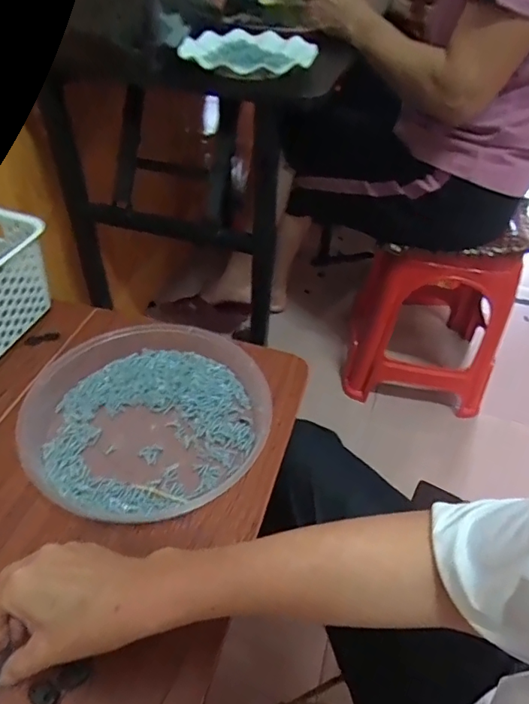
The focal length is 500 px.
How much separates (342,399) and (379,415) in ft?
0.326

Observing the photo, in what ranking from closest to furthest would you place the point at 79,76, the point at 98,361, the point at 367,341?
the point at 98,361 → the point at 79,76 → the point at 367,341

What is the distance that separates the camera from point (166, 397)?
529mm

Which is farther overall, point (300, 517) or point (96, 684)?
point (300, 517)

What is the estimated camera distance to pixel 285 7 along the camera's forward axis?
1006 millimetres

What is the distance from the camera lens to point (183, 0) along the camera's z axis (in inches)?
35.29

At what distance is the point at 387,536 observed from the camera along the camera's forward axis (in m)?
0.349

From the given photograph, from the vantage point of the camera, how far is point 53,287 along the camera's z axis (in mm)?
1025

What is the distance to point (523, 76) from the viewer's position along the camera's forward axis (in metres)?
0.731

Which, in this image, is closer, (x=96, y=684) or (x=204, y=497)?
(x=96, y=684)

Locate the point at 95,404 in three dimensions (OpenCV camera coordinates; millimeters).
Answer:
(-177, 55, 523)

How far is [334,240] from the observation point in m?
1.673

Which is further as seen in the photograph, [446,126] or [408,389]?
[408,389]

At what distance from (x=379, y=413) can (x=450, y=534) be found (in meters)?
0.942

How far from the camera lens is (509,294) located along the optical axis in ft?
3.352

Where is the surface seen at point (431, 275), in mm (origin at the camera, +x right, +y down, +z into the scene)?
(335, -154, 999)

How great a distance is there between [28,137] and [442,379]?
973mm

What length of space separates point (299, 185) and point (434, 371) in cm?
52.1

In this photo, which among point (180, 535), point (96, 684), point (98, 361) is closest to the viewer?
point (96, 684)

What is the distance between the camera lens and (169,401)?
52.7cm

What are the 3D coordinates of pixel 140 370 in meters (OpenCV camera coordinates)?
(-0.138, 0.020, 0.553)

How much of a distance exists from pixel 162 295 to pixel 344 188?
0.664m

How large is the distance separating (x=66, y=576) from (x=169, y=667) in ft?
0.328
